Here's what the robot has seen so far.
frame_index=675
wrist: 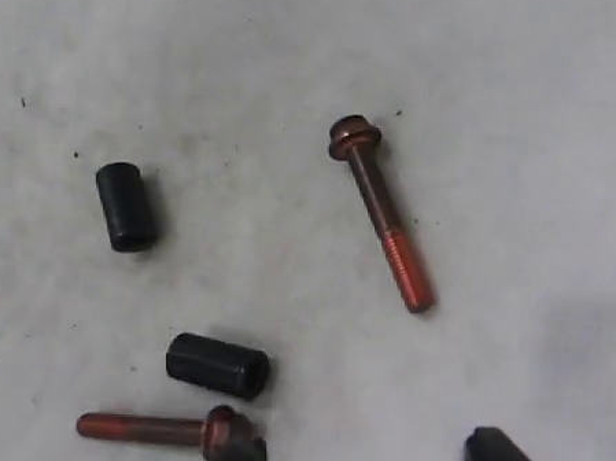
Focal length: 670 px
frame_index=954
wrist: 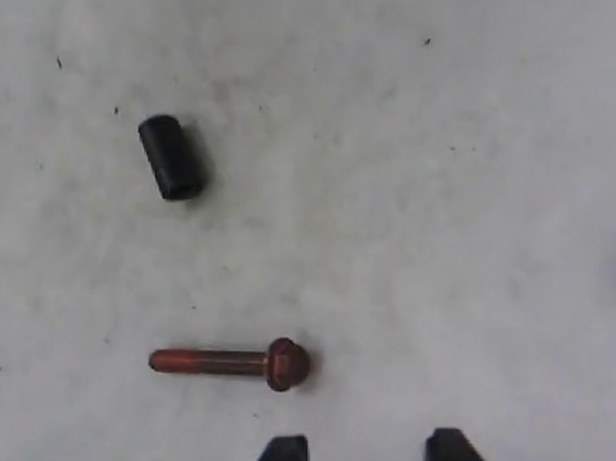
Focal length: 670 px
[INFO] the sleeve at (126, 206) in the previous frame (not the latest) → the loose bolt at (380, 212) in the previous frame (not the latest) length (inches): 3.7
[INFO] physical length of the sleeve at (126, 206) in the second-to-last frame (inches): 1.3
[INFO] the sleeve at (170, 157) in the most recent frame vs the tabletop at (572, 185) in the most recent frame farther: sleeve
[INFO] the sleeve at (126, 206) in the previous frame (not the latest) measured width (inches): 0.7
